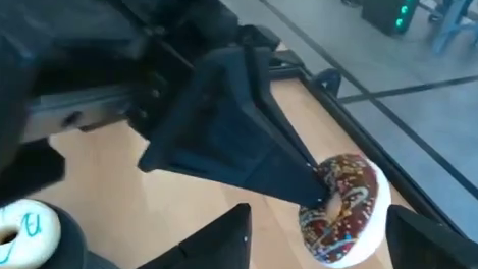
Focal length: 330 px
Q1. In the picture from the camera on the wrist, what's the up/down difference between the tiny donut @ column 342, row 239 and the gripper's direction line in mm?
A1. 17 down

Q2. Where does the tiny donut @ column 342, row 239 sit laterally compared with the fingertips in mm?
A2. 13 to the right

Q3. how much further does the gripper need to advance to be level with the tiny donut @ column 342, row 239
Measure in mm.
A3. 18

